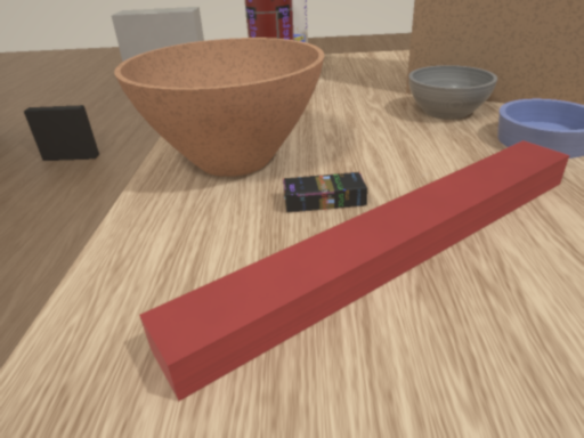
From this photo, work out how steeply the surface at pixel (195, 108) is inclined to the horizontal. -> approximately 71 degrees
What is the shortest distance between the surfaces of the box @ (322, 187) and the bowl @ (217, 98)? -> approximately 3.0 centimetres
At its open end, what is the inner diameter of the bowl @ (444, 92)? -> approximately 7.5 centimetres
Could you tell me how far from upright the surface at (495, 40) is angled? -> approximately 0 degrees
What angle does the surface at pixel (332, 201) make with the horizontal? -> approximately 90 degrees
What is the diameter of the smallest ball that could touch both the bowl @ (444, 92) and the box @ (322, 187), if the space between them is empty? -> approximately 14.8 centimetres
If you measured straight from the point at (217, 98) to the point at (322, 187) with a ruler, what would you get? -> approximately 8.9 centimetres
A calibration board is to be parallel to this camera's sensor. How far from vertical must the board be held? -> approximately 33 degrees
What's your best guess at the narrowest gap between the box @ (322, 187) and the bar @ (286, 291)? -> approximately 3.0 centimetres
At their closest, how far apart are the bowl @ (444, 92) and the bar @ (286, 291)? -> approximately 9.0 centimetres
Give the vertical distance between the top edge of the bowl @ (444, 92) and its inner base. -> approximately 3.2 centimetres
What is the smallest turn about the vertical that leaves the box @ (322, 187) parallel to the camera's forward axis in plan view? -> approximately 87 degrees
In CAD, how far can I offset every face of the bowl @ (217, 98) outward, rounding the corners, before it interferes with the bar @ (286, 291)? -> approximately 9.5 centimetres
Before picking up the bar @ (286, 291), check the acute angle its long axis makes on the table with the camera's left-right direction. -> approximately 35 degrees
